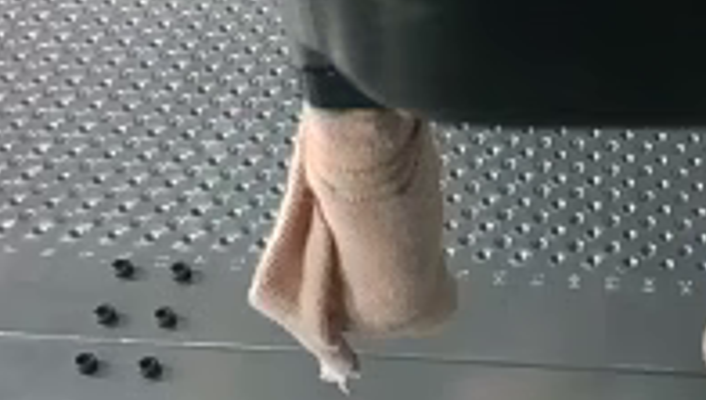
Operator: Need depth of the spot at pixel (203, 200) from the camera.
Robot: 641 millimetres
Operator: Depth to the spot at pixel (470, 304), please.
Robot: 572 millimetres
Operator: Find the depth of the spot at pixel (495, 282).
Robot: 581 millimetres
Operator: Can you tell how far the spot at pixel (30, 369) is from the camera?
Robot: 570 millimetres
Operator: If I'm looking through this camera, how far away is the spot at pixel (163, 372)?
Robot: 560 millimetres
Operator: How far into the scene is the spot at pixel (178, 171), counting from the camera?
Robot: 659 millimetres
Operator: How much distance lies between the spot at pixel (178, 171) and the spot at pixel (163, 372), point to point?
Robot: 142 millimetres
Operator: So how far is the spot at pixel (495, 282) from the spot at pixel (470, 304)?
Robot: 20 millimetres
